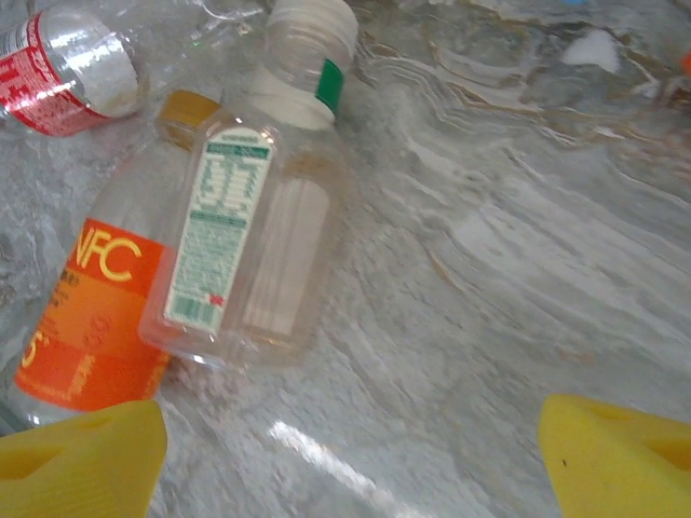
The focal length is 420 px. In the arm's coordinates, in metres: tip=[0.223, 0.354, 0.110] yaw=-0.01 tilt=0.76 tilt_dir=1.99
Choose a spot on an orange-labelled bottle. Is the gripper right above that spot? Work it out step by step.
Orange-labelled bottle: pixel (98, 313)
Going straight down, the gripper lands at: (432, 391)
Gap right in the picture ≈ -0.122 m
Gap up in the picture ≈ 0.034 m
Picture right, in the arm's axes = (cos(yaw), sin(yaw)) = (cos(-0.01), sin(-0.01)) = (1.000, -0.010)
Picture up, in the arm's axes = (-sin(yaw), cos(yaw)) = (0.010, 1.000)
Move = gap right × picture right + gap up × picture up = -0.122 × (1.000, -0.010) + 0.034 × (0.010, 1.000) = (-0.122, 0.035) m
Goal = tip + move = (0.223, 0.354) + (-0.122, 0.035) = (0.101, 0.389) m
Length of the move = √((-0.122)² + 0.035²) = 0.127 m
Lined up (within 0.02 m)? 0.127 ≥ 0.02, so no
